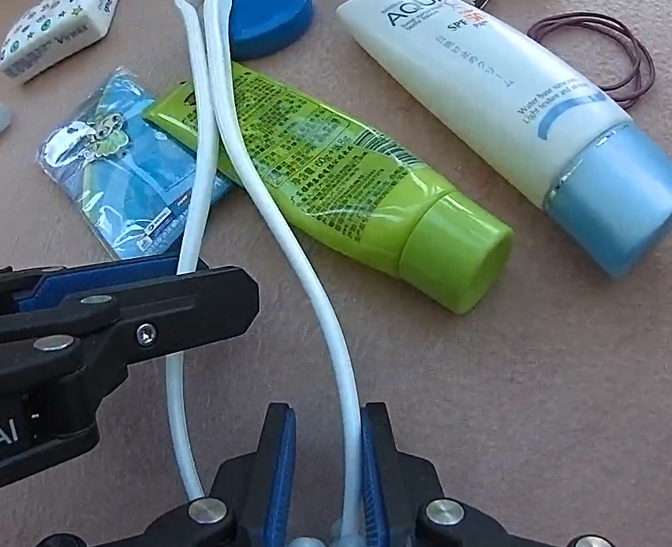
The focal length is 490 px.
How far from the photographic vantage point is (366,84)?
17.5cm

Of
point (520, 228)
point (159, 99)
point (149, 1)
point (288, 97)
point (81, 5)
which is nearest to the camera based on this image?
point (520, 228)

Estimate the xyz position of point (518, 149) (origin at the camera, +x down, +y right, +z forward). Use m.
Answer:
(-0.034, 0.050, 0.125)

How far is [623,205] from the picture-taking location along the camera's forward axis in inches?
4.25

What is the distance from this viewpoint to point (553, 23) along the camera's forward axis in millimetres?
167

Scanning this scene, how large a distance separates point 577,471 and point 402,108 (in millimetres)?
132

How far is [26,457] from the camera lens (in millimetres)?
60

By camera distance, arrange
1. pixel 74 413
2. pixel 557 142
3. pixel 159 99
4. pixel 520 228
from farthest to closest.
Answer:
pixel 159 99
pixel 520 228
pixel 557 142
pixel 74 413

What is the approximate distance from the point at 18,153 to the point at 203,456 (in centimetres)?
19.8

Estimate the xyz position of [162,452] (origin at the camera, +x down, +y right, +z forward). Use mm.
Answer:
(56, -55, 140)

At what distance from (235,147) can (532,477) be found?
12.6cm

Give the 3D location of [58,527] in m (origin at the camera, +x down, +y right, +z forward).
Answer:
(0.090, -0.099, 0.137)

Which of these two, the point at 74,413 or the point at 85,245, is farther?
the point at 85,245

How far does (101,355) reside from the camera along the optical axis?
0.082m

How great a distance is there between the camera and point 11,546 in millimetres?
137

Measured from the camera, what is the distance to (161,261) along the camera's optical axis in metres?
0.142

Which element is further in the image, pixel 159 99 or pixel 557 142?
pixel 159 99

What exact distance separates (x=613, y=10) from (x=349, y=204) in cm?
15.7

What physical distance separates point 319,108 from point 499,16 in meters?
0.092

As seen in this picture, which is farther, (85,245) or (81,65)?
(81,65)

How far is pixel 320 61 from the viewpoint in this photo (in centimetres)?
18.6

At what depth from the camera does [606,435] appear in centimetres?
11.3

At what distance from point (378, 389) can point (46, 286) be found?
0.097 meters
